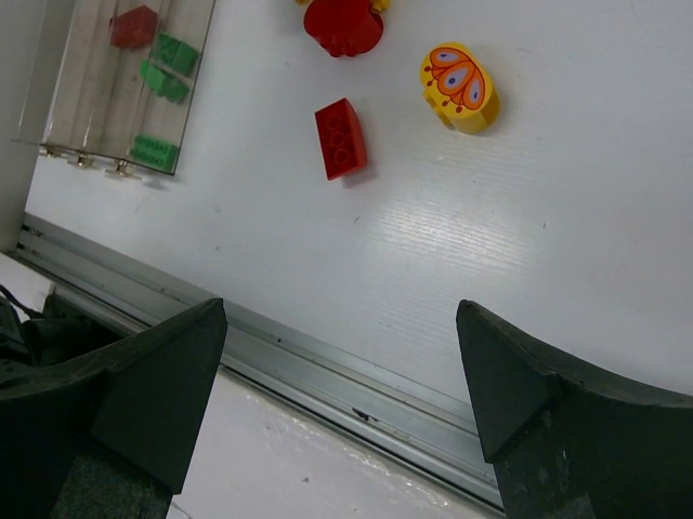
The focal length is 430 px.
[request] Right or left: which way would the yellow lego at [460, 94] need to move to be horizontally centred in the frame?
[A] left [B] right
[reply] [A]
[request] Where the green lego at [157, 154] is the reference, is the yellow lego at [460, 94] right or left of it in the photo?
[A] right [B] left
[reply] [A]
[request] Horizontal direction for moving the red lego at [342, 145] to the green lego at [157, 154]? (left/right)
[A] left [B] right
[reply] [A]
[request] Is the red lego at [342, 145] thinner than 2 centimeters across?
[A] Yes [B] No
[reply] [B]
[request] In terms of width, is the yellow lego at [460, 94] larger than 3.1 centimeters?
[A] Yes [B] No
[reply] [A]
